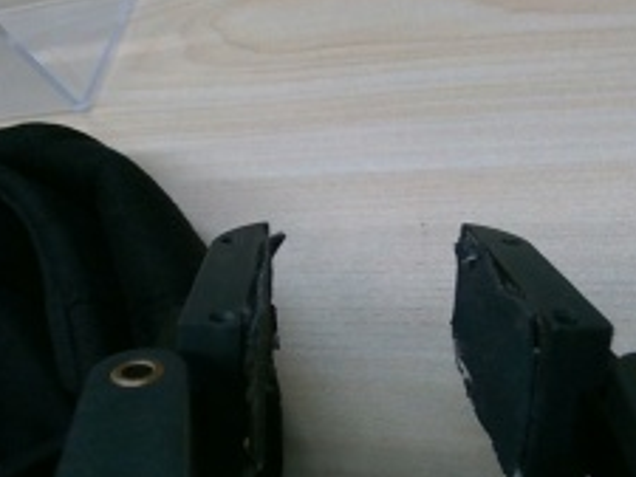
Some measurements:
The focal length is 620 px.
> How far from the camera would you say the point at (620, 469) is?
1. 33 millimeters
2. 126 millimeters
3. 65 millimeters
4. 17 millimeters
3
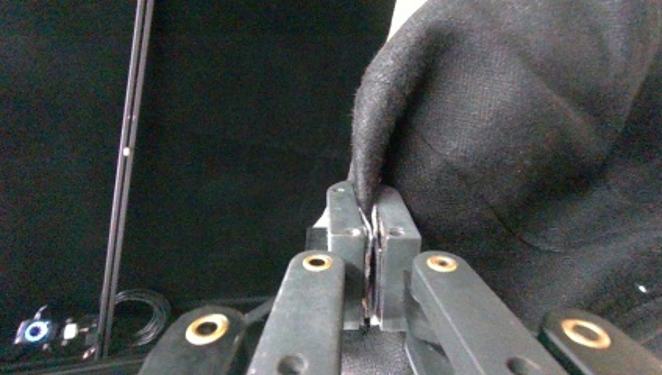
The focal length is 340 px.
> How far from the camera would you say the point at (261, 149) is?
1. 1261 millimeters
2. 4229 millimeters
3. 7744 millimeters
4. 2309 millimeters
1
